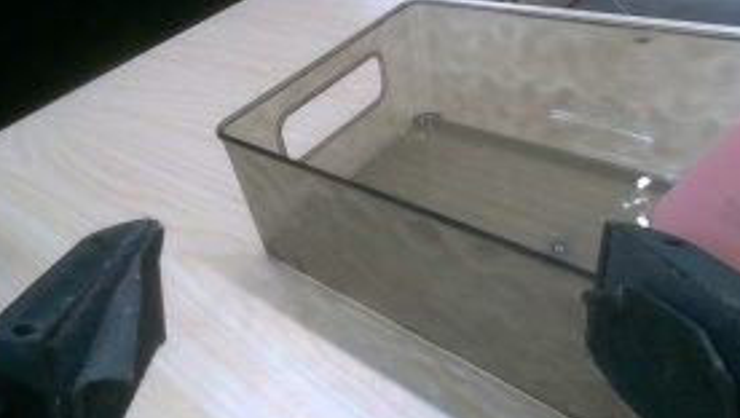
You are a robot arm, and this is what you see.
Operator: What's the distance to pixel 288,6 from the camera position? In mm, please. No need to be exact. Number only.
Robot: 577
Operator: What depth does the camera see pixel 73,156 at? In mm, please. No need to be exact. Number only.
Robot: 414
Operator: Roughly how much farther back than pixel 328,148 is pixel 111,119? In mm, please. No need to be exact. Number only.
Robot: 133
